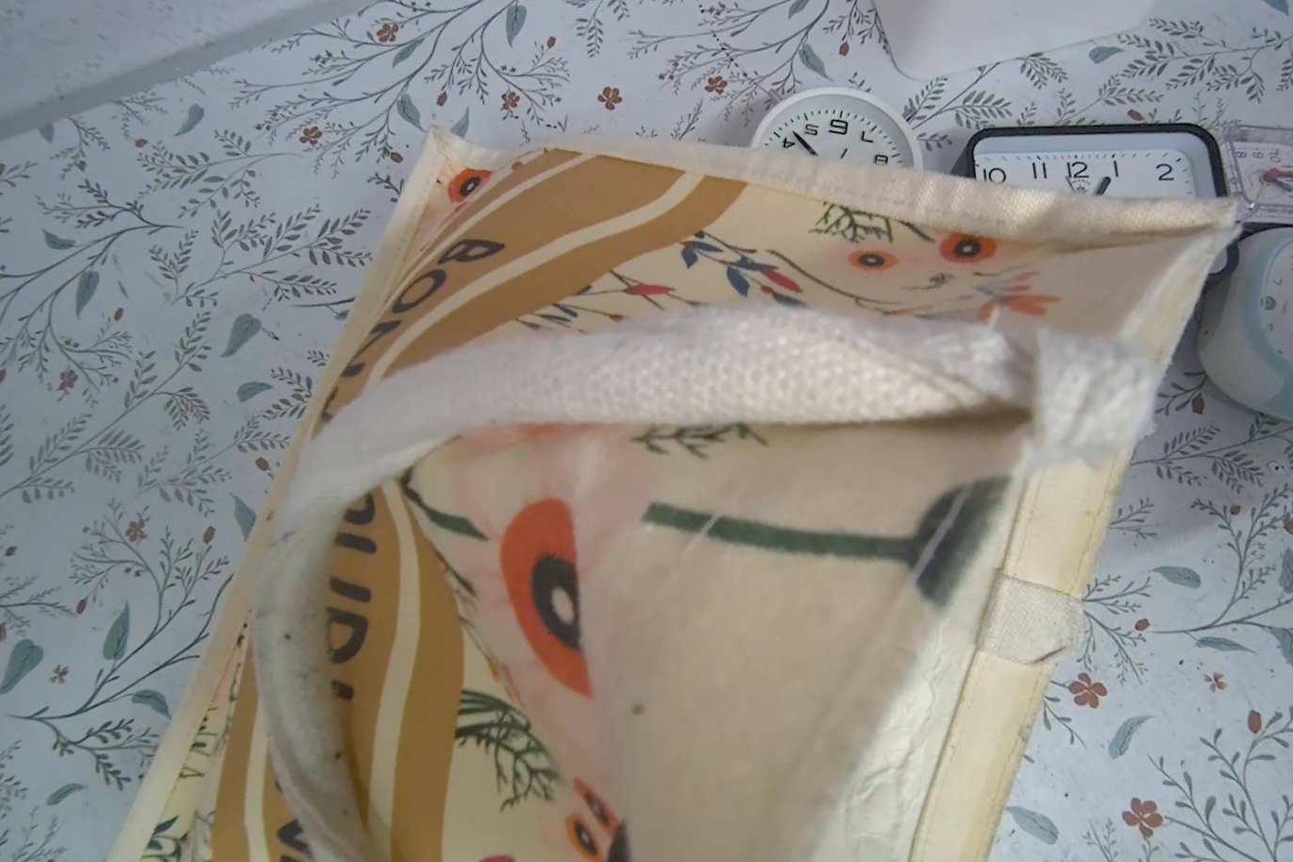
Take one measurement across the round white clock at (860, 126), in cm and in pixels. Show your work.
True span ~ 8.7 cm
Edge pixels: (768, 112), (913, 135)
Apparent span = sqrt((913 - 768)**2 + (135 - 112)**2) = 147 px
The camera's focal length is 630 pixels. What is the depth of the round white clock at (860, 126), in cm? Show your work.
Depth = focal length * true span / apparent span = 630 * 8.7 / 147 = 37.3 cm
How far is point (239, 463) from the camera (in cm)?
39.7
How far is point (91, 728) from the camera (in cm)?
36.9
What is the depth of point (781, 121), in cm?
37.7
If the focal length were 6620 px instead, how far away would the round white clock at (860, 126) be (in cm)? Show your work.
Depth = focal length * true span / apparent span = 6620 * 8.7 / 147 = 391.8 cm
